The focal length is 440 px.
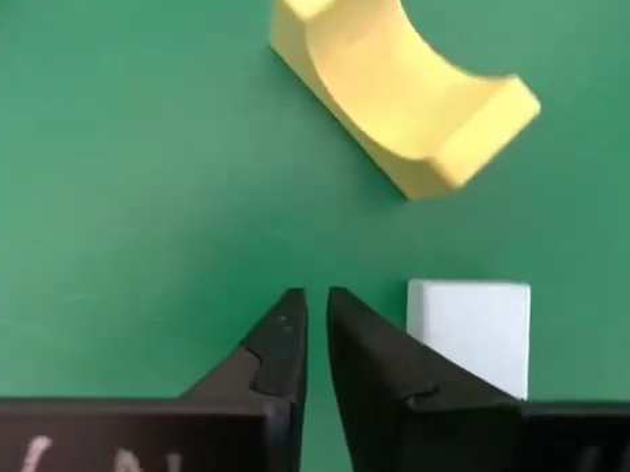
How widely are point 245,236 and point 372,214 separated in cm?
3.7

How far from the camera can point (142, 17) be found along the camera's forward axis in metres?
0.12

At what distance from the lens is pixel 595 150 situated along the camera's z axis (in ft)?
0.47

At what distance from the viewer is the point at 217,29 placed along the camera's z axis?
0.12 m

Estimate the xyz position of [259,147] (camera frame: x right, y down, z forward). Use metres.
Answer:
(-0.016, -0.025, 0.126)

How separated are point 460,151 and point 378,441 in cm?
6.5

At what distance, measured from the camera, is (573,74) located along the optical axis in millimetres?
144

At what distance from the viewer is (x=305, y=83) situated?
128 millimetres

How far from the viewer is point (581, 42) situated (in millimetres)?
144

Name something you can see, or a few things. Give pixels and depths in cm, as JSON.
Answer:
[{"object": "pale mint block", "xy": [470, 336], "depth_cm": 11.5}, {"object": "yellow arch block", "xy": [407, 91], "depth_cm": 11.9}]

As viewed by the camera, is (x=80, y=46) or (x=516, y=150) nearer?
(x=80, y=46)

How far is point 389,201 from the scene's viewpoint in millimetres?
132

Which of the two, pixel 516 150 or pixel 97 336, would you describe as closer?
pixel 97 336

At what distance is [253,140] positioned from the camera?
4.94 inches

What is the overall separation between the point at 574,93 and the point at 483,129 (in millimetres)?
61

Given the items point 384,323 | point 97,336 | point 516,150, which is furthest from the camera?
point 516,150

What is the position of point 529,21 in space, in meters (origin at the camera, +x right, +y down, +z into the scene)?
(0.066, -0.066, 0.141)

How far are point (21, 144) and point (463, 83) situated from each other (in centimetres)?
11.9
